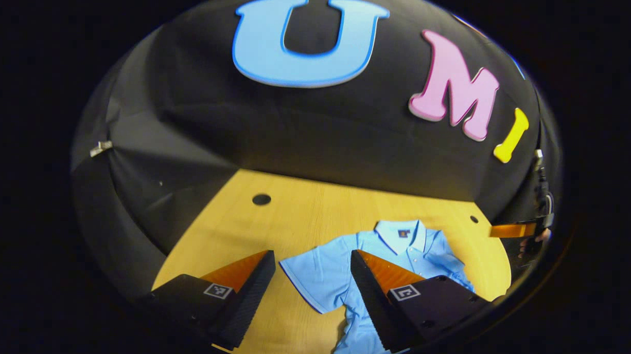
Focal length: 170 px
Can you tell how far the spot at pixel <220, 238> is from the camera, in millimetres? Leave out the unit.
308
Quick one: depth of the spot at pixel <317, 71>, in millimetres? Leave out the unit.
256
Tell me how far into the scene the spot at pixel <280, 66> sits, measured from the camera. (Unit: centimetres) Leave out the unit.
24.8
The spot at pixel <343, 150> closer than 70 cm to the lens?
yes
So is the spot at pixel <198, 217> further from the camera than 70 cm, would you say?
no
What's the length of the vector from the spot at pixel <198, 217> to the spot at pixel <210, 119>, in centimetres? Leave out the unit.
28.6
